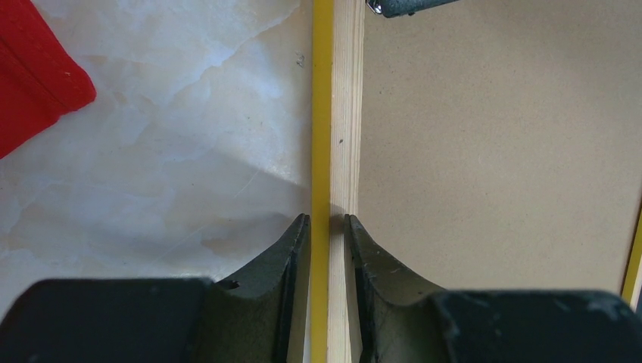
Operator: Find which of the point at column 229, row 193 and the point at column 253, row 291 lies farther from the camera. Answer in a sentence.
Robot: The point at column 229, row 193 is more distant.
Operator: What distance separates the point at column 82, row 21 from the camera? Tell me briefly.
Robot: Estimated at 11.2 cm.
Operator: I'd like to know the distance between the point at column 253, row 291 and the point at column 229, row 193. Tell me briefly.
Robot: About 8.4 cm, straight-line.
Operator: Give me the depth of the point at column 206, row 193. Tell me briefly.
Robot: Estimated at 14.1 cm.
